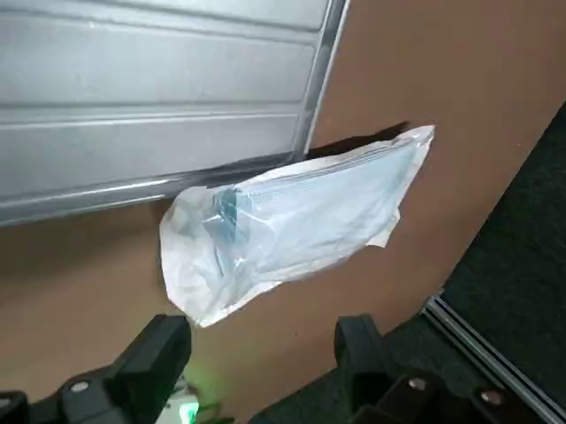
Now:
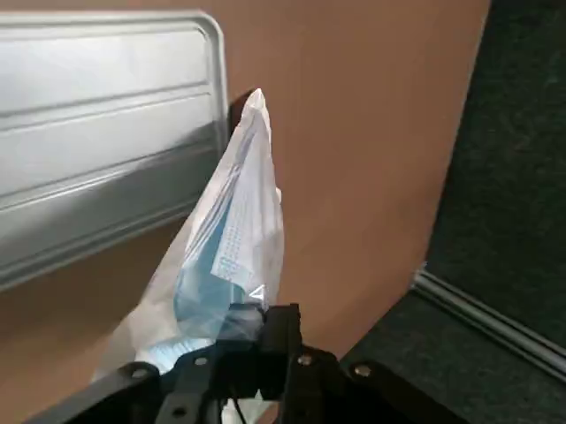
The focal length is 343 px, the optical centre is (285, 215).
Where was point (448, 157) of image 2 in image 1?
[504, 188]
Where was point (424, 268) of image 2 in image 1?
[440, 295]
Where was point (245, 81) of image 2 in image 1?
[354, 43]
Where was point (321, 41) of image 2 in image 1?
[442, 21]
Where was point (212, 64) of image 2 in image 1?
[330, 11]
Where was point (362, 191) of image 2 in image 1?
[417, 201]
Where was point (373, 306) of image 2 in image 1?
[382, 321]
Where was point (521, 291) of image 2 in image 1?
[539, 346]
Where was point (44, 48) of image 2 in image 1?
out of view
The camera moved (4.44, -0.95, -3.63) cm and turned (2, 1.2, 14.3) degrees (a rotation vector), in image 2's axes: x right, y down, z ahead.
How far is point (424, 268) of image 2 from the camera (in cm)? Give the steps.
Same point in image 1: (440, 295)
Lens distortion: small
Corrected for the turn = (440, 295) rotated by (-2, -1.2, -14.3) degrees = (449, 267)
Parallax in x = 449 - 424 = 25 px
Pixels from centre = 449 - 285 = 164 px
Depth = (focal length * move right - pixels from centre * move ahead) / parallax = (343 * 4.44 - 164 * (-3.63)) / 25 = (1522.92 - (-595.32)) / 25 = 2118.24 / 25 = 84.7 cm
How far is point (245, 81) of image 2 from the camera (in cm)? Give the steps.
Same point in image 1: (354, 43)
Lens distortion: small
Corrected for the turn = (354, 43) rotated by (-2, -1.2, -14.3) degrees = (303, 48)
Parallax in x = 303 - 245 = 58 px
Pixels from centre = 303 - 285 = 18 px
Depth = (focal length * move right - pixels from centre * move ahead) / parallax = (343 * 4.44 - 18 * (-3.63)) / 58 = (1522.92 - (-65.34)) / 58 = 1588.26 / 58 = 27.4 cm
